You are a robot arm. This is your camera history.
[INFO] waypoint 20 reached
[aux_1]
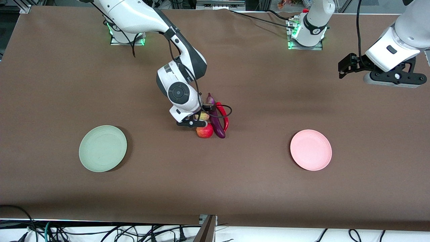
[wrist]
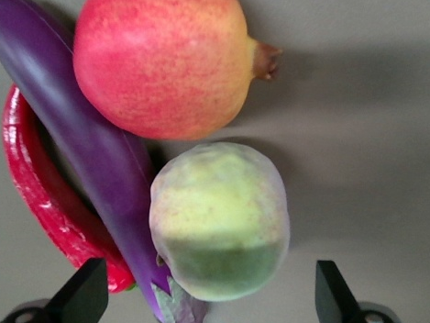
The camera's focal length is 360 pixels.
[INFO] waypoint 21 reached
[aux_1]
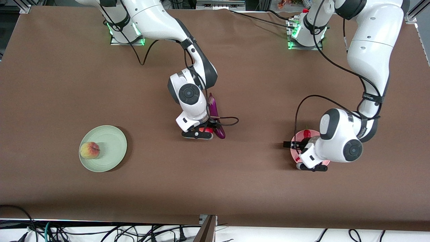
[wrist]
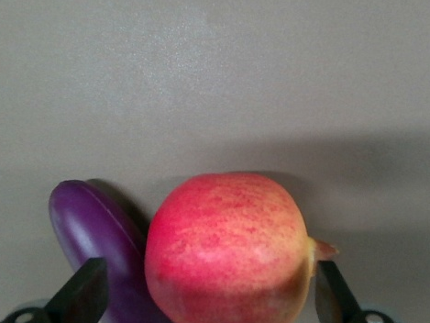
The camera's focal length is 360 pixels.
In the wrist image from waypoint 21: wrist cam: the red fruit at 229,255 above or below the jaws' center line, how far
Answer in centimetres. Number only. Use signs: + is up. 2
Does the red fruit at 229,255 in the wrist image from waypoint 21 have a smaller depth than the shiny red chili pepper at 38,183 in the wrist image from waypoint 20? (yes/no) Yes.
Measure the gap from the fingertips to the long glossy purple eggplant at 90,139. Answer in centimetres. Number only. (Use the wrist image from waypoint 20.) 9
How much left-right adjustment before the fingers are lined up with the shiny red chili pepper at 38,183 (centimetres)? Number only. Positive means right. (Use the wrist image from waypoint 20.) -10
